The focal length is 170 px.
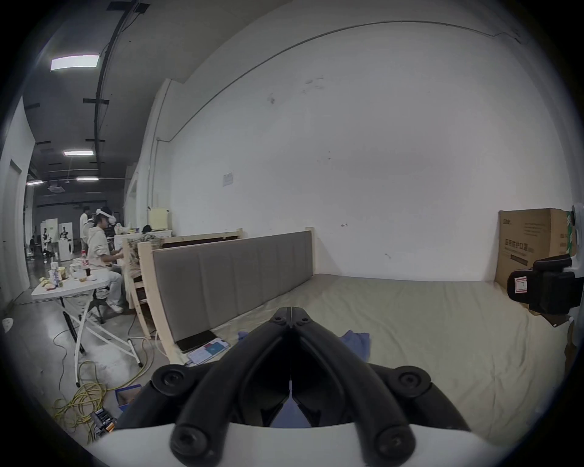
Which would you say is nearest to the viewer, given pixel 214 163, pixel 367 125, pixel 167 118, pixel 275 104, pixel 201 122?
pixel 367 125

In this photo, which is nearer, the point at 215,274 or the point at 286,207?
the point at 215,274

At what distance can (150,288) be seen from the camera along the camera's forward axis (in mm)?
416

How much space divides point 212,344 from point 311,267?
0.979 m

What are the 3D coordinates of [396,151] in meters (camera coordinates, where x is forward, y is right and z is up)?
(1.018, 0.756, 0.604)

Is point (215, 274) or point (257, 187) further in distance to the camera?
point (257, 187)

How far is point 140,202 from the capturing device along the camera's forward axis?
9.594 ft

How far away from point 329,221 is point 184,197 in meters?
2.758

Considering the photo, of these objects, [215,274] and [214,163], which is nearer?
[215,274]

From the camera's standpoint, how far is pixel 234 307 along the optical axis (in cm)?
70.9

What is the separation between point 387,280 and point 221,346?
1.097 metres

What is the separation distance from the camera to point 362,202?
1.204 m

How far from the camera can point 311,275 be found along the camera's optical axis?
135.0cm

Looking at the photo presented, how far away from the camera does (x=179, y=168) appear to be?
2867mm

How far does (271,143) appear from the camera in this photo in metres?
1.604

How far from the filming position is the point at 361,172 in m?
1.183

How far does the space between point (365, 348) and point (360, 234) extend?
906 mm

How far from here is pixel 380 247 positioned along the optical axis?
1.156 m

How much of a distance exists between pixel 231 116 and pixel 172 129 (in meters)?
2.668

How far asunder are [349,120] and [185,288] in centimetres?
155.6

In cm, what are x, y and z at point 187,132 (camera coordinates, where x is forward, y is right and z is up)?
(272.3, -216.3, 210.3)

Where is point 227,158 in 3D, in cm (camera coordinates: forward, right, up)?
(200.4, -84.7, 98.6)

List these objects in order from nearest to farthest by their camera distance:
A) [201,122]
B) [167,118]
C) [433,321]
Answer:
[433,321] < [201,122] < [167,118]
